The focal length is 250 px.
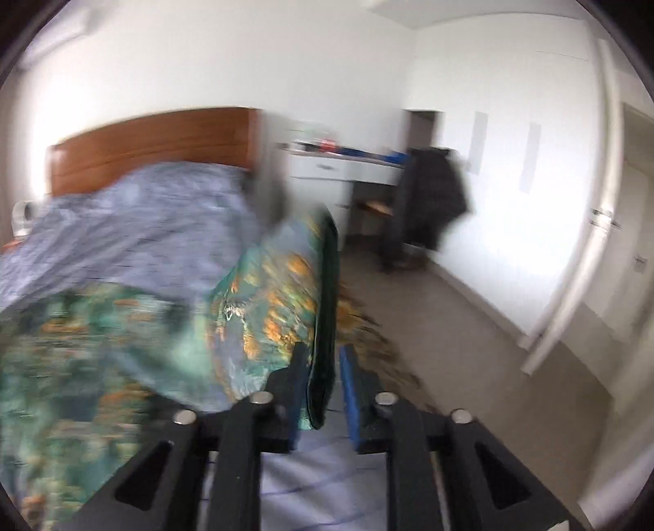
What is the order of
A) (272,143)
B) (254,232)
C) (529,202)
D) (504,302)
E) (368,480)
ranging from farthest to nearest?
1. (272,143)
2. (504,302)
3. (529,202)
4. (254,232)
5. (368,480)

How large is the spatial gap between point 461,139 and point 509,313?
135.1 centimetres

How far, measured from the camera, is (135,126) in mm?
1156

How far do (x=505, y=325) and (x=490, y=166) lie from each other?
1126mm

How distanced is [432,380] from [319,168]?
55.80 inches

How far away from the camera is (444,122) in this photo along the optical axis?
161.7cm

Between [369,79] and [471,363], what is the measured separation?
242.2 centimetres

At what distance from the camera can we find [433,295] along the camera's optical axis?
167.1 centimetres

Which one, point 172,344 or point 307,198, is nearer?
point 172,344

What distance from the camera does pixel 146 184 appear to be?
1129 mm

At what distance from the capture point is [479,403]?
0.904 metres

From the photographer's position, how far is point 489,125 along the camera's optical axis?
124.2 cm

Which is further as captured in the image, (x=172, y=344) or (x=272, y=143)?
(x=272, y=143)

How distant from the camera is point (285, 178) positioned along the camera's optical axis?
166.0 cm

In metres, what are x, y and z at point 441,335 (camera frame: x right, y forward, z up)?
(0.681, 1.305, -0.301)

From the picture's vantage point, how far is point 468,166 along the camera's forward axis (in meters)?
1.518

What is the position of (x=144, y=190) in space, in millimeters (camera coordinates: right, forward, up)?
(-1024, 1116, 529)

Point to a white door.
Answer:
[592, 245]

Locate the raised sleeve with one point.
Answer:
[277,294]
